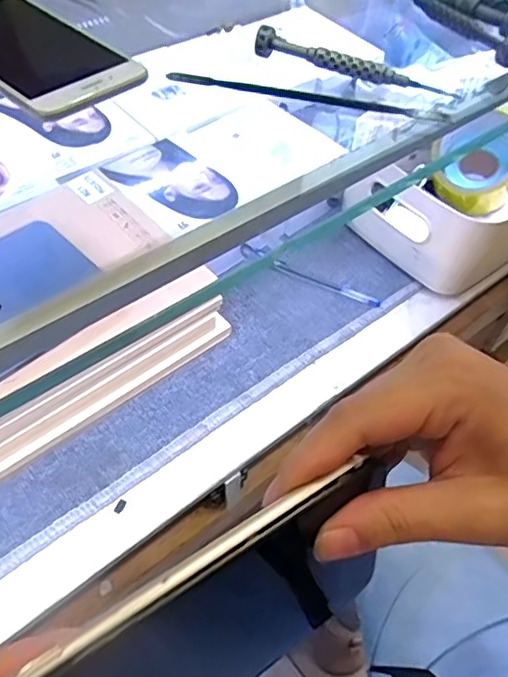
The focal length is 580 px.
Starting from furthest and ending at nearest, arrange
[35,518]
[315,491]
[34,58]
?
[34,58] > [35,518] > [315,491]

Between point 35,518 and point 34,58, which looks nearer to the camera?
point 35,518

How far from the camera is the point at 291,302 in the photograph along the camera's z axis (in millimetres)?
614

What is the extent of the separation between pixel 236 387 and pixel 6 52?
518 millimetres

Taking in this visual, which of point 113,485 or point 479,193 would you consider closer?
point 113,485

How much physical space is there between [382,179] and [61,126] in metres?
0.385

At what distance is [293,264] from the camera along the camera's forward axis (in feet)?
2.090

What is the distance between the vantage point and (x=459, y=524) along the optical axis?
186 mm

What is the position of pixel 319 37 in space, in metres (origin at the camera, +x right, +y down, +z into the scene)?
(0.095, -0.436, 0.835)

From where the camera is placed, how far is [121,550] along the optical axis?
0.453 metres

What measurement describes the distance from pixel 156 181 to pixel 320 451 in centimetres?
52.0

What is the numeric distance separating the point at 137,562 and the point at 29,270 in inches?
10.83

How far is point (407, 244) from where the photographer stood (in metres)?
0.611

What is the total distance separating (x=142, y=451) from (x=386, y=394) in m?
0.353

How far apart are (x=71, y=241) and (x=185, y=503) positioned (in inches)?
10.13

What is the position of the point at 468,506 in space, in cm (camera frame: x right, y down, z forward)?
(6.9, 5.4, 18.5)

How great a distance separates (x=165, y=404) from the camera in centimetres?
52.8

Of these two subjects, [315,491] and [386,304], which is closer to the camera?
[315,491]

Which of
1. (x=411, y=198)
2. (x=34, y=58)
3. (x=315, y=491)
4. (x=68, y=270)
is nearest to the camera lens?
(x=315, y=491)

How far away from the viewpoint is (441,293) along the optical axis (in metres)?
0.623

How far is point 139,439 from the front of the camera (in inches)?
19.92

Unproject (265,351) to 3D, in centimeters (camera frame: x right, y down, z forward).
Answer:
(1.1, 1.3, 57.0)

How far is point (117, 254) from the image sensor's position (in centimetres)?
52.6
